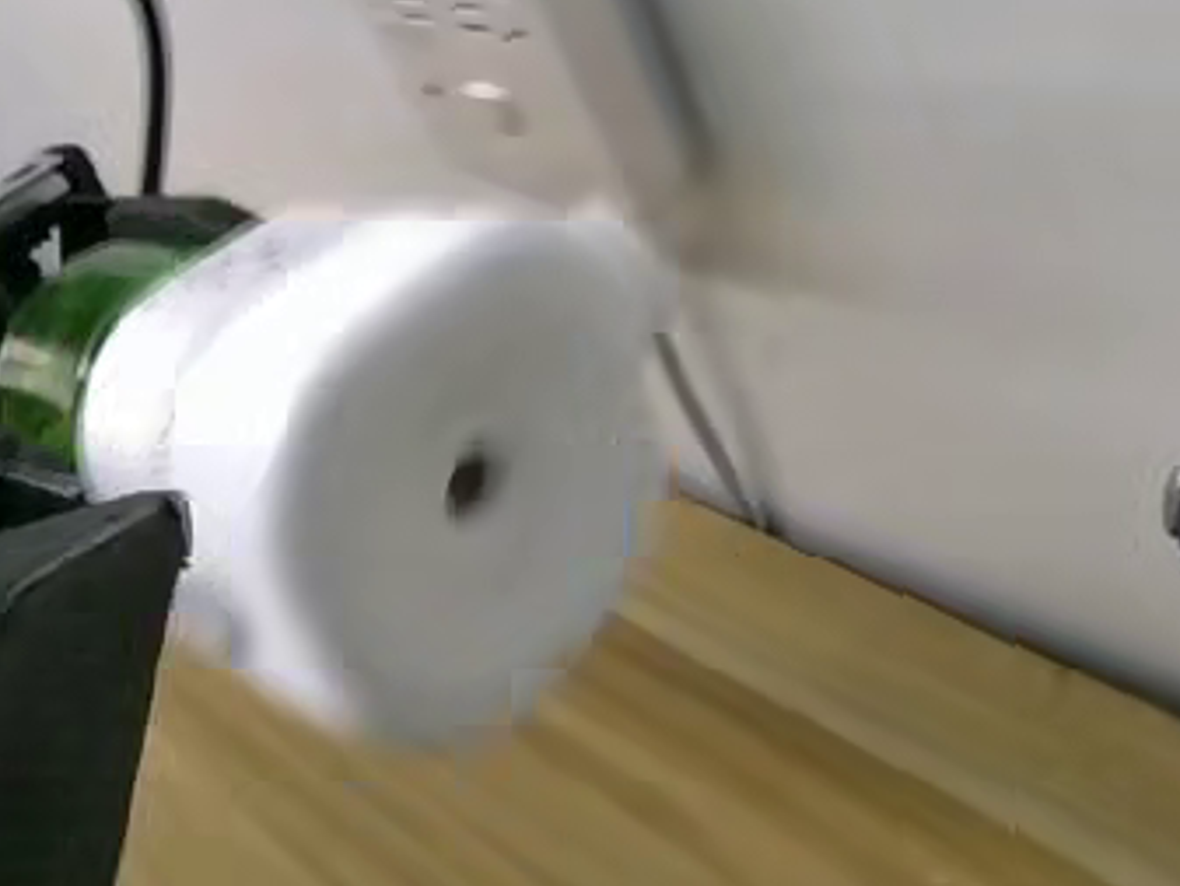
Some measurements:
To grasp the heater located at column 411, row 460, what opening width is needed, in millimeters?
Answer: Something like 72 millimeters.
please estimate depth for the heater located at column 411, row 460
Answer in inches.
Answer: Somewhere near 5.6 inches.
